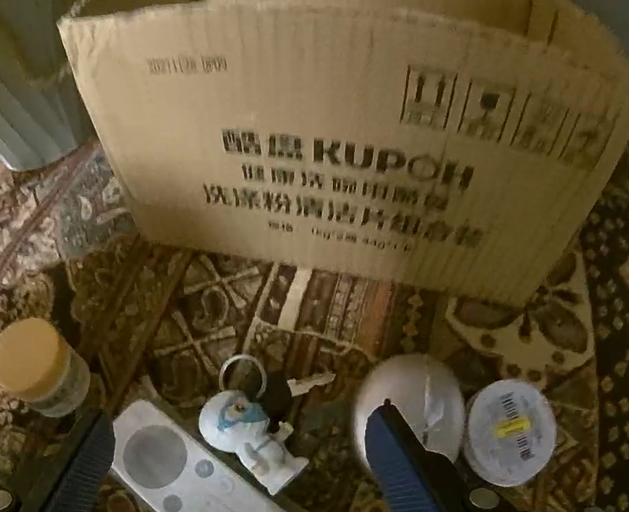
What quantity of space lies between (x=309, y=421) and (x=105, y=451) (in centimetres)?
11.5

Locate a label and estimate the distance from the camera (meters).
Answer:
(509, 429), 0.168 meters

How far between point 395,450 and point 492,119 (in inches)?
4.47

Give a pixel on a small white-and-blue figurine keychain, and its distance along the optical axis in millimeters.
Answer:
(251,436), 162 millimeters

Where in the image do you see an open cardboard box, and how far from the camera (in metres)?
(356, 123), 0.153 metres

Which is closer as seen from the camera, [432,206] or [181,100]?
[181,100]

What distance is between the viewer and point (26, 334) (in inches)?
6.54

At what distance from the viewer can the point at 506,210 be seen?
0.169m

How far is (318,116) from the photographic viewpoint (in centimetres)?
15.3

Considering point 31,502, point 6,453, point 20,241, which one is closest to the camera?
point 31,502

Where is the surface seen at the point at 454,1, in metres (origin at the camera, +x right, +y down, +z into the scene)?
(0.094, -0.160, 0.223)

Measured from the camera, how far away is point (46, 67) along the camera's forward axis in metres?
0.244

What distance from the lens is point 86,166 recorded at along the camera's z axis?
297 millimetres

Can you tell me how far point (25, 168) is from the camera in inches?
11.87

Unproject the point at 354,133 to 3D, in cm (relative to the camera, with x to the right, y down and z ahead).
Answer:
(1.6, -4.6, 15.7)

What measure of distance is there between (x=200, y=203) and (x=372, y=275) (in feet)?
0.320

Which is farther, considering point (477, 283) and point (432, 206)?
point (477, 283)

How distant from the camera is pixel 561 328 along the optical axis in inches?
8.67

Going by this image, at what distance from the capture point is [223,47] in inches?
5.28

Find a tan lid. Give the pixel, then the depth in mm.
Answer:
[40,369], 157 mm

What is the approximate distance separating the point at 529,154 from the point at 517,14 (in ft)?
0.480
